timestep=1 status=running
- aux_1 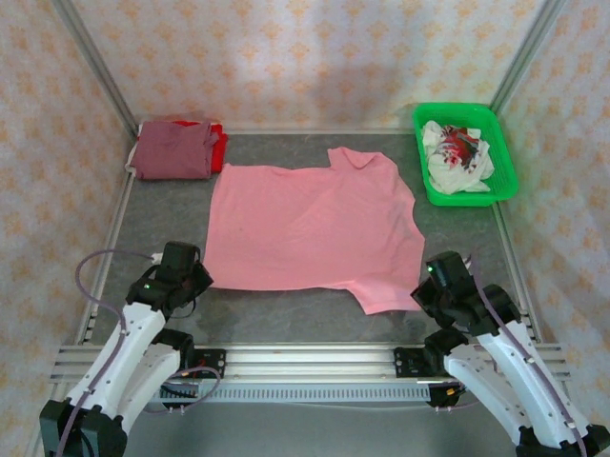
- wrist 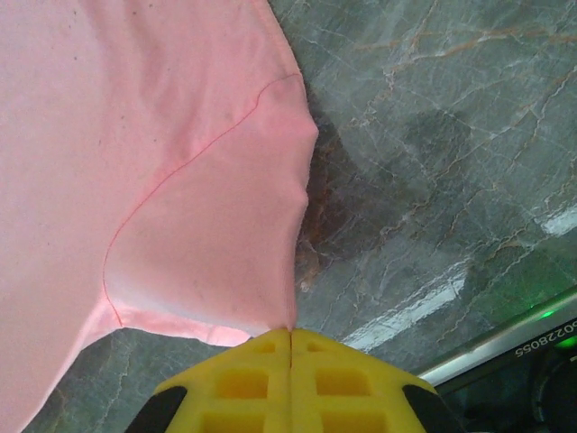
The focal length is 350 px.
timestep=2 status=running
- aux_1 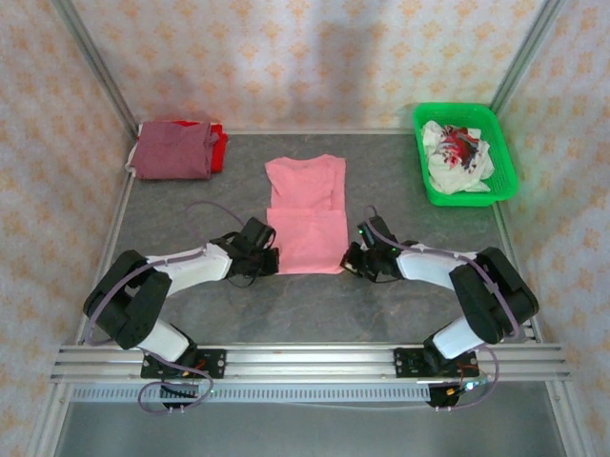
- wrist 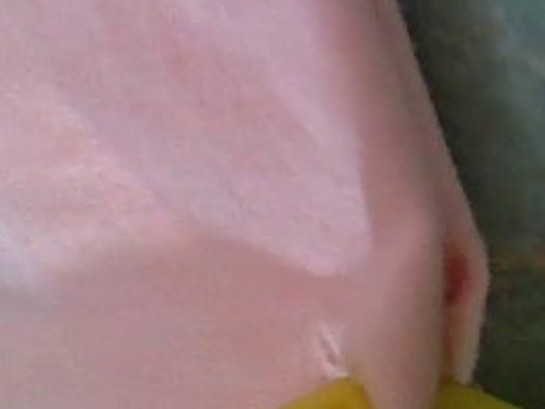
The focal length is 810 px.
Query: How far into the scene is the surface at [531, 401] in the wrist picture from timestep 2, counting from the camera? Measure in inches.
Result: around 3.4 in
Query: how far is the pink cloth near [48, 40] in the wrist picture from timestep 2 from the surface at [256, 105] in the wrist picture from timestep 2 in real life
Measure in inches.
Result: around 1.5 in
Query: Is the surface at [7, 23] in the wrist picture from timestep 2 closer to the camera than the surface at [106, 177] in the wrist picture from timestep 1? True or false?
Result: true
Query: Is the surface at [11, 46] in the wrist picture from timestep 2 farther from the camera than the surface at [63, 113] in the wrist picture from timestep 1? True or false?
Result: false
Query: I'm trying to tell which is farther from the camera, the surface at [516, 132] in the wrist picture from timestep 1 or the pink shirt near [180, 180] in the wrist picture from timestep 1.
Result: the pink shirt near [180, 180] in the wrist picture from timestep 1
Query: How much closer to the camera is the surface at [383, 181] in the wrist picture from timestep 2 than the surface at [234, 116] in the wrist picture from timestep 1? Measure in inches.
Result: 4.8 in
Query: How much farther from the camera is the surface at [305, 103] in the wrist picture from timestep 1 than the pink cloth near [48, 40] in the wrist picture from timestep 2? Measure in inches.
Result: 2.8 in
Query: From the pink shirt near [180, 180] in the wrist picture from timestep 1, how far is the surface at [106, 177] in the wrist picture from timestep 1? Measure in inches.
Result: around 2.6 in
